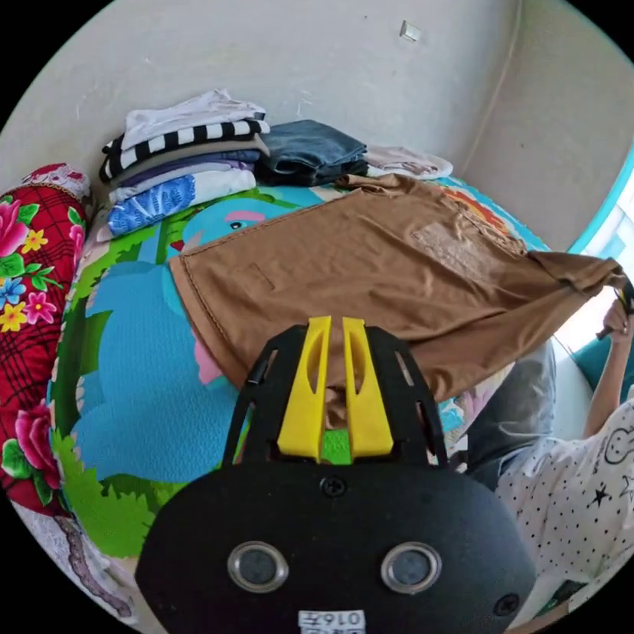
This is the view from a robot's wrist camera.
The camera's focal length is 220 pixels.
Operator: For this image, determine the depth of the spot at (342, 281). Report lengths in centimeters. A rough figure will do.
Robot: approximately 38 centimeters
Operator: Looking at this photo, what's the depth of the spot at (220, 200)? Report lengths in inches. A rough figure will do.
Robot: approximately 21 inches
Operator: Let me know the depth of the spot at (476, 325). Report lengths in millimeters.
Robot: approximately 336 millimeters
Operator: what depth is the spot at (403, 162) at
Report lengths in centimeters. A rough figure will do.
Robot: approximately 72 centimeters
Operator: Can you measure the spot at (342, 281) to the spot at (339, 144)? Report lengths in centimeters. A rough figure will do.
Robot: approximately 60 centimeters
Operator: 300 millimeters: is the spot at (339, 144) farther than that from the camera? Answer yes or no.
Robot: yes
